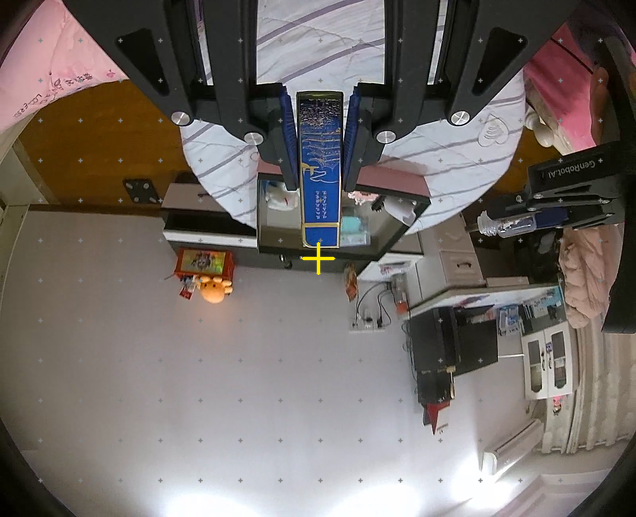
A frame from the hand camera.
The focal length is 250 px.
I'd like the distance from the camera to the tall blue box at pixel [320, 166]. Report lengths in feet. Approximately 0.3 ft
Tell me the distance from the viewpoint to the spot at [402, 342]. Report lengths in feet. Approximately 4.9 ft
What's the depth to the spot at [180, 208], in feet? Approximately 3.8 ft
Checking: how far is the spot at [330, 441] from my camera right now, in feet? Approximately 3.6 ft
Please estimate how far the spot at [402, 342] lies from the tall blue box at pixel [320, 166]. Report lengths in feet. Approximately 5.4 ft
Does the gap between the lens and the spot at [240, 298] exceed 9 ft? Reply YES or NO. NO
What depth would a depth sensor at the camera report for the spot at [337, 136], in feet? Approximately 0.3 ft
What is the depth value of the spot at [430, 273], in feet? Approximately 4.2 ft
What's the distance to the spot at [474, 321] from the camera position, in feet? Approximately 5.3 ft
